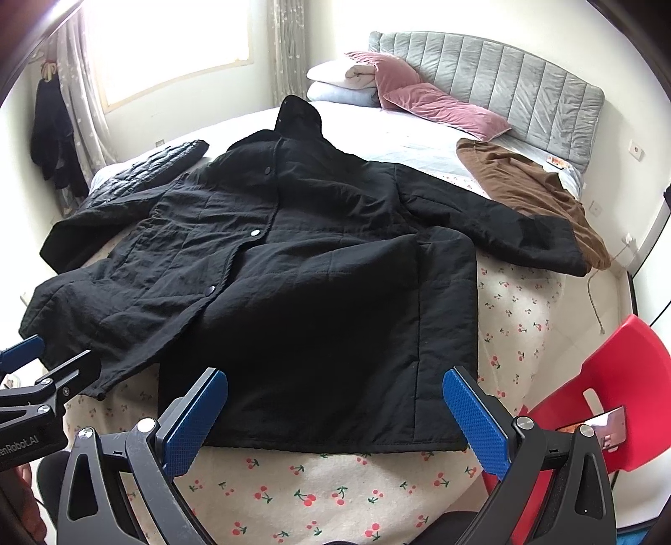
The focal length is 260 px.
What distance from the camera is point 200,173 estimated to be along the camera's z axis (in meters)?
0.52

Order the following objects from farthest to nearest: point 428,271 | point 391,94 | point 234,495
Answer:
point 391,94 → point 428,271 → point 234,495

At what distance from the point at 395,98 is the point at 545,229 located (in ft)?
4.45

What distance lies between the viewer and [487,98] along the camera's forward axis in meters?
1.08

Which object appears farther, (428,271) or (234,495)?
(428,271)

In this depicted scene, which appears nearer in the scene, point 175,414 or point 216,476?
point 175,414

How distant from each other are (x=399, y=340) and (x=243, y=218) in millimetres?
333

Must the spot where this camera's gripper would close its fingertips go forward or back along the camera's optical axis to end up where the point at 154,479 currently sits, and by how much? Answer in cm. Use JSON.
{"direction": "back", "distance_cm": 8.5}

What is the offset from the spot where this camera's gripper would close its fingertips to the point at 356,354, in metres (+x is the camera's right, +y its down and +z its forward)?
(0.019, 0.021, 0.112)

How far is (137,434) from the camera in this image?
6.0 cm

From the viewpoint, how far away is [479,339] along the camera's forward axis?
28.7 cm

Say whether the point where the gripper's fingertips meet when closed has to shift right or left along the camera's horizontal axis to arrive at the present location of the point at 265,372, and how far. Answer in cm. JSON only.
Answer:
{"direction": "left", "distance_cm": 6.5}

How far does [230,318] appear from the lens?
8.82 inches

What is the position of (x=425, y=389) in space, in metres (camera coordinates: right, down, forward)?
(0.075, 0.079, 0.199)

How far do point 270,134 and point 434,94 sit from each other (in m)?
1.34

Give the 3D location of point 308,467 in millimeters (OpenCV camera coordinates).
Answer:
(-23, 150, 190)

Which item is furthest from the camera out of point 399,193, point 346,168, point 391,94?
point 391,94

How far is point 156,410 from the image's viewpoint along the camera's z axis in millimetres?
211

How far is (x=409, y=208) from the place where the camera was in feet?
1.36

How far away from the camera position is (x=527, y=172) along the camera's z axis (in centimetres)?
58.6

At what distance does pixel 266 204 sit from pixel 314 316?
31.0 cm

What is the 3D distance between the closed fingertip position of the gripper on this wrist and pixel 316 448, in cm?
12.0

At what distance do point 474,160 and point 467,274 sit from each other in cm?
60.7

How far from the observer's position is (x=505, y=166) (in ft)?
2.07

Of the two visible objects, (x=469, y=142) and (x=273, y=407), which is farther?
(x=469, y=142)

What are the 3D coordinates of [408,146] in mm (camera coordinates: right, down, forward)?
(261, -526, 804)

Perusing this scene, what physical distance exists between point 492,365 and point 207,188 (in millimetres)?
618
